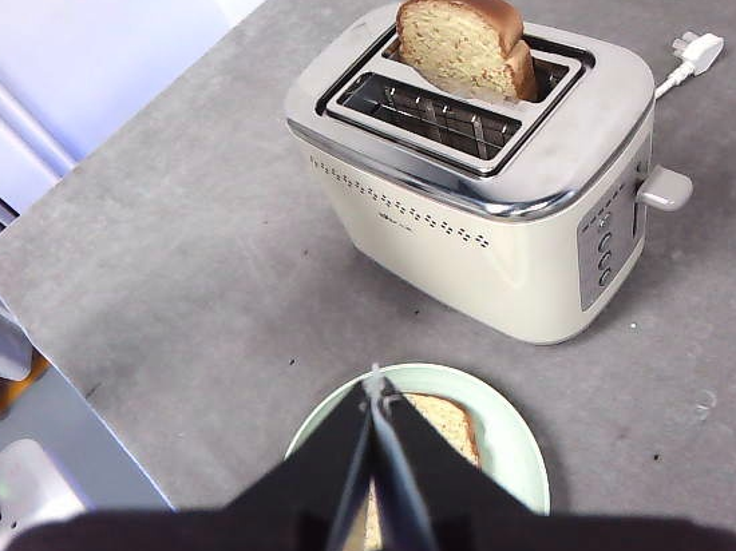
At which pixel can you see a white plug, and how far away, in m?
[692, 51], 0.580 m

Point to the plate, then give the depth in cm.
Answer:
(510, 442), 44.1 cm

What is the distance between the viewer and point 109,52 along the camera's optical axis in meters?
1.414

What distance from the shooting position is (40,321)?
2.242ft

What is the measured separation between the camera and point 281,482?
86mm

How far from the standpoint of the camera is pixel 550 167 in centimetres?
35.0

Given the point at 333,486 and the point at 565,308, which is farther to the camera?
the point at 565,308

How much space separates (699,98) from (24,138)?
1.363 meters

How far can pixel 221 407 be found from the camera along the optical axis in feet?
1.795

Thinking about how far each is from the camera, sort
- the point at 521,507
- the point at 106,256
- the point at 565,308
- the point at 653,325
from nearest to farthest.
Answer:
1. the point at 521,507
2. the point at 565,308
3. the point at 653,325
4. the point at 106,256

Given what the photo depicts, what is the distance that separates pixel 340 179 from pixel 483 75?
13.1cm

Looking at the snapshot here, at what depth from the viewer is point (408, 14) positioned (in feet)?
1.446

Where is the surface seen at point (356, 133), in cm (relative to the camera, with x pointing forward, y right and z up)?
(42.4, -0.8, 10.0)

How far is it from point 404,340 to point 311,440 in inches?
16.99

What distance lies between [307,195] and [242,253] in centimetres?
9.5

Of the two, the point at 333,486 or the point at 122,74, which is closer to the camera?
the point at 333,486

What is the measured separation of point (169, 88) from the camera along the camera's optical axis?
88.9cm

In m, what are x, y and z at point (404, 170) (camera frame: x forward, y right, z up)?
(0.392, 0.024, 0.068)

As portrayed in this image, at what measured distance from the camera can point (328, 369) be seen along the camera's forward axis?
1.754 ft
